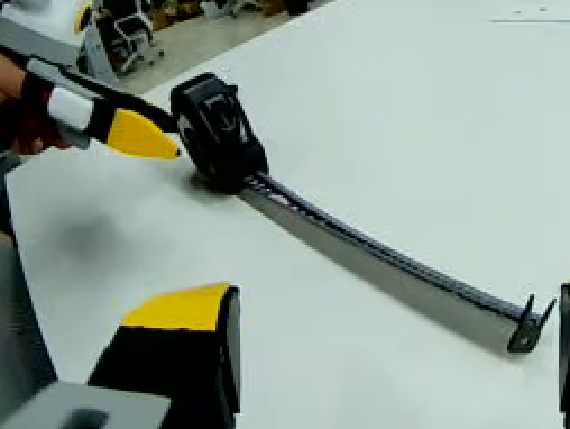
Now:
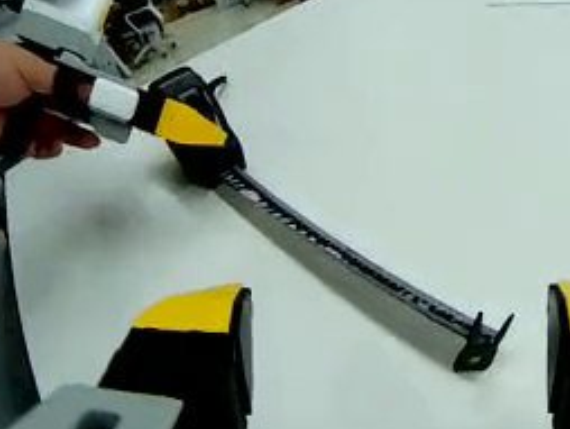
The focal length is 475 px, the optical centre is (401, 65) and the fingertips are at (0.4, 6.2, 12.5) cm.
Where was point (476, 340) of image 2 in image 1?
[526, 323]
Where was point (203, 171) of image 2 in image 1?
[224, 175]
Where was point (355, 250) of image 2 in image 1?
[390, 249]
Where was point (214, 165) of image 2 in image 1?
[237, 169]
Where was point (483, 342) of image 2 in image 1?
[531, 325]
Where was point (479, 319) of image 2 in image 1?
[529, 304]
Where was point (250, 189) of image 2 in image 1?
[277, 194]
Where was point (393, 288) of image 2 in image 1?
[434, 284]
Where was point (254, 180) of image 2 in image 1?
[280, 185]
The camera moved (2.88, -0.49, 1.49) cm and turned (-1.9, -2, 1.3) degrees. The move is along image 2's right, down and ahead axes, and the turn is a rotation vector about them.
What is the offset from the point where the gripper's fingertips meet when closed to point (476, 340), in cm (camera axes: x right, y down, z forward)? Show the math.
Same point in image 1: (526, 323)
Lens distortion: too large to triangulate
Depth: about 14.8 cm
Right of the camera: about 2.7 cm
Down from the camera: about 9.8 cm
From the fingertips = (right, down, depth) - fingertips = (2.7, 9.8, 14.8) - (0.4, 6.2, 12.5) = (2.3, 3.6, 2.3) cm
Between the fingers? no
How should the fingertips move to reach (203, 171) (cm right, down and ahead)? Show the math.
Same point in image 1: (224, 175)
Lens distortion: too large to triangulate
Depth: about 33.3 cm
Right of the camera: about -15.1 cm
Down from the camera: about 8.1 cm
From the fingertips = (right, down, depth) - fingertips = (-15.1, 8.1, 33.3) - (0.4, 6.2, 12.5) = (-15.5, 1.9, 20.8) cm
Between the fingers? no
